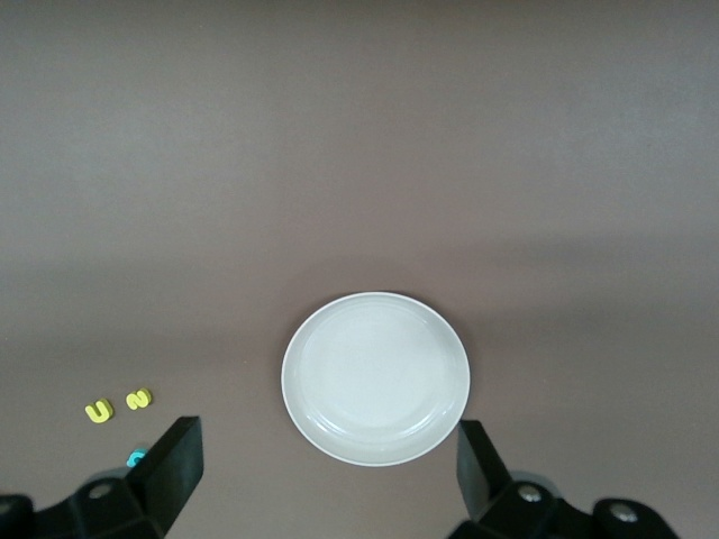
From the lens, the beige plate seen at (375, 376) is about 478 mm away.
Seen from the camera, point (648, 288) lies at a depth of 454 mm.
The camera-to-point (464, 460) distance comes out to 138 mm.
